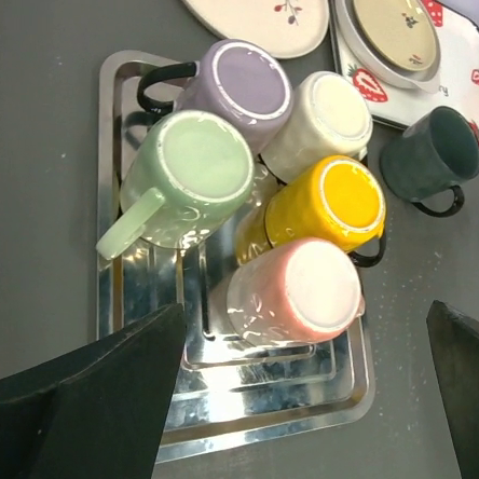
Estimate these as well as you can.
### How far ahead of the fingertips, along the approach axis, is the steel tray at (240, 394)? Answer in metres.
About 0.063 metres along the axis.

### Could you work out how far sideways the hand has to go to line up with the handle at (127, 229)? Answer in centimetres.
It's 12.3 centimetres to the left.

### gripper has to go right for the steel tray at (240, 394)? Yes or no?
No.

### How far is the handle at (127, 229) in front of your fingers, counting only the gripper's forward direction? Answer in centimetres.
I'd say 12.0 centimetres.

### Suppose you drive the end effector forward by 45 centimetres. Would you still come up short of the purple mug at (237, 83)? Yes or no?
No.

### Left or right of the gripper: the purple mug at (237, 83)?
For the purple mug at (237, 83), it's left.

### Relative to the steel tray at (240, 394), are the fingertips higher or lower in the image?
The fingertips are higher in the image.

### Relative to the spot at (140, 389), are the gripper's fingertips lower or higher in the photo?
In the photo, the gripper's fingertips appear higher than the spot at (140, 389).

